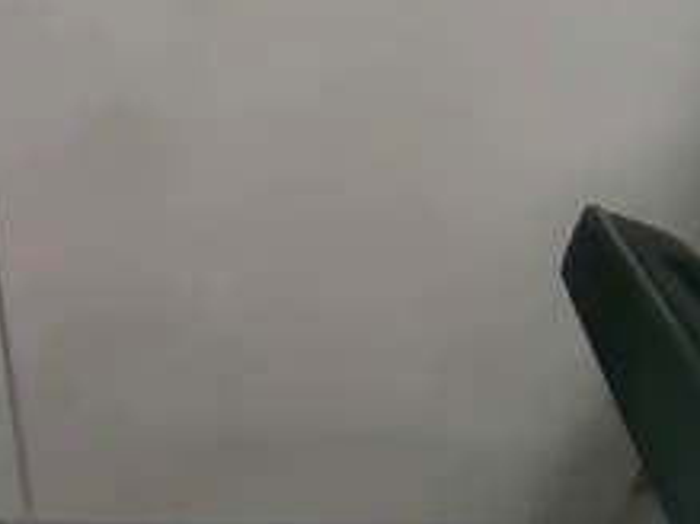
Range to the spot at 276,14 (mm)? 515
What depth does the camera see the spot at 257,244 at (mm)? 608
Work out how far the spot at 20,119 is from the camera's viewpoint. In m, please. 0.539
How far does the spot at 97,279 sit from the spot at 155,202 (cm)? 6.9
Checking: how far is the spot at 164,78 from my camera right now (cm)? 53.1
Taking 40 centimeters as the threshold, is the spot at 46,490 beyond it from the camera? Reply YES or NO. YES
